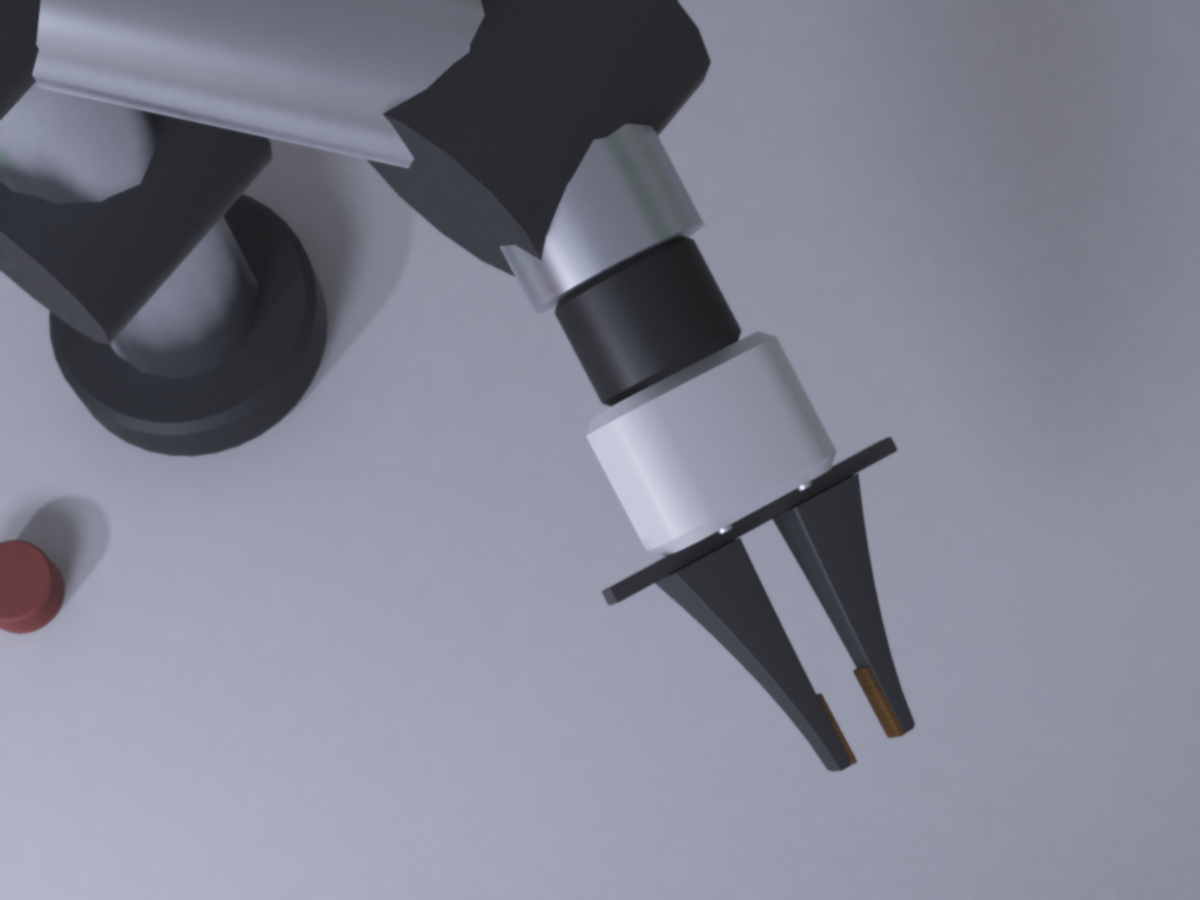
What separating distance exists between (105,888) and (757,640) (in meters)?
0.325

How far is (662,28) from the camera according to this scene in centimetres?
88.6

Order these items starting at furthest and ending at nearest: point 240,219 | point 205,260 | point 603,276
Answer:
point 240,219, point 205,260, point 603,276

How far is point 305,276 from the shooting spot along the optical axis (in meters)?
1.105

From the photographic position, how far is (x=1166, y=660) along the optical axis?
3.458ft

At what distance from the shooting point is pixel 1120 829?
103.2 cm

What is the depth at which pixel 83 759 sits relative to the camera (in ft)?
3.531

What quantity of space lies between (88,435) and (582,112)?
13.75 inches

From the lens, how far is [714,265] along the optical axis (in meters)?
1.129

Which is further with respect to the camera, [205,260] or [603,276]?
[205,260]

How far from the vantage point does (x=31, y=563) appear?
1085 millimetres

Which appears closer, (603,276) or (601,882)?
(603,276)

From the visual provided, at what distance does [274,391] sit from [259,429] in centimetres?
2.5

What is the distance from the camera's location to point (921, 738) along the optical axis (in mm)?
1051

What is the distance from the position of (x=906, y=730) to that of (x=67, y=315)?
35.9 cm

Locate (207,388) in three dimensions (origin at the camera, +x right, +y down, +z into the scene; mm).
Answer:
(-167, -26, 1090)

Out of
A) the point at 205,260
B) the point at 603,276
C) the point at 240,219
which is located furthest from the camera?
the point at 240,219

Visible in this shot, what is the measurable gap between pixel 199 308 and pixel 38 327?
13.4cm

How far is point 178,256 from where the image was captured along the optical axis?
3.212 feet

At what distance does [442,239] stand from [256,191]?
0.089m

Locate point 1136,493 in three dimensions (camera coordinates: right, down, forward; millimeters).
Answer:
(226, 18, 1079)

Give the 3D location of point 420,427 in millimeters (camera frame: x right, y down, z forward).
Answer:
(-78, -10, 1114)
